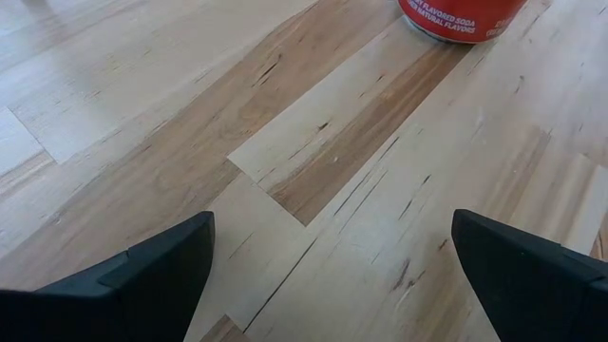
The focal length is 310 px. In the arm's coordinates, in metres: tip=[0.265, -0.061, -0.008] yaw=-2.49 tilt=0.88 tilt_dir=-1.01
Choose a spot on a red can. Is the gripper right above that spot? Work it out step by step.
Red can: pixel (457, 20)
Going straight down, the gripper lands at: (330, 235)
Gap right in the picture ≈ 0.067 m
Gap up in the picture ≈ 0.107 m
Picture right, in the arm's axes = (cos(yaw), sin(yaw)) = (cos(-2.49), sin(-2.49)) = (-0.795, -0.606)
Picture up, in the arm's axes = (-sin(yaw), cos(yaw)) = (0.606, -0.795)
Move = gap right · picture right + gap up · picture up = 0.067 · (-0.795, -0.606) + 0.107 · (0.606, -0.795) = (0.012, -0.126) m
New position = tip + move = (0.265, -0.061) + (0.012, -0.126) = (0.277, -0.187) m
Length of the move = √(0.012² + (-0.126)²) = 0.127 m
Lined up (within 0.02 m)? 0.127 ≥ 0.02, so no
